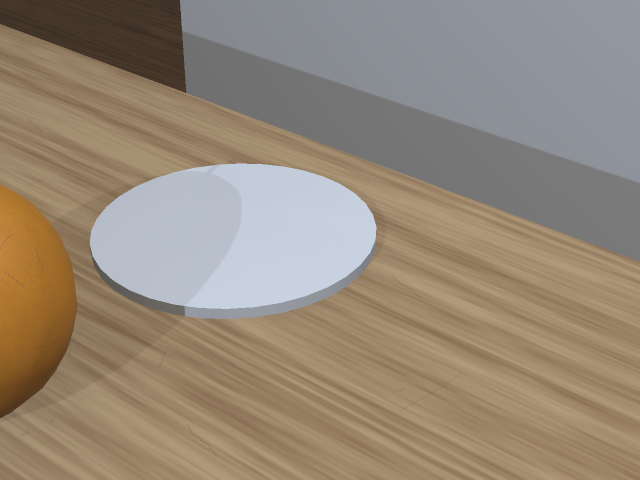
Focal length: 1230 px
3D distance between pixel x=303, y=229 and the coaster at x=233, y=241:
2.6 cm.
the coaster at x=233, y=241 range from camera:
43.2 cm.
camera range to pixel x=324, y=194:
46.1 cm.
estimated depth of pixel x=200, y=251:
42.7 cm.
